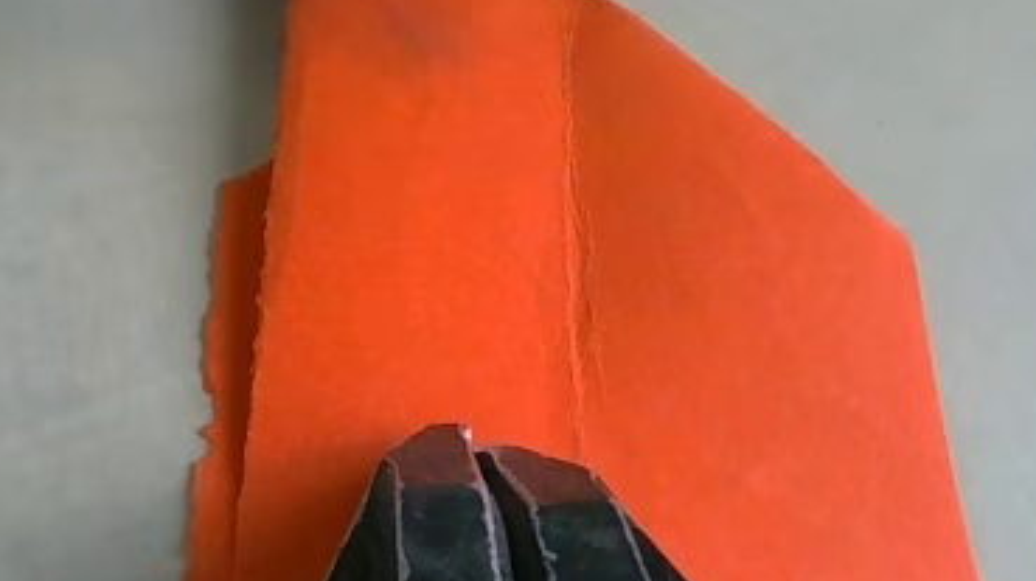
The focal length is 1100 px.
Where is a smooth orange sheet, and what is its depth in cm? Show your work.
Pixel: (546, 239)
Opposite edges: (213, 365), (934, 382)
Size in pixels = sqrt((934 - 213)^2 + (382 - 365)^2) = 721 px
True size: about 8.4 cm
Depth = focal length * true size / size in pixels = 1100 * 8.4 / 721 = 12.8 cm
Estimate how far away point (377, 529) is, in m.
0.076
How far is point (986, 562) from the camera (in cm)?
11.7
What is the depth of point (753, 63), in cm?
16.5
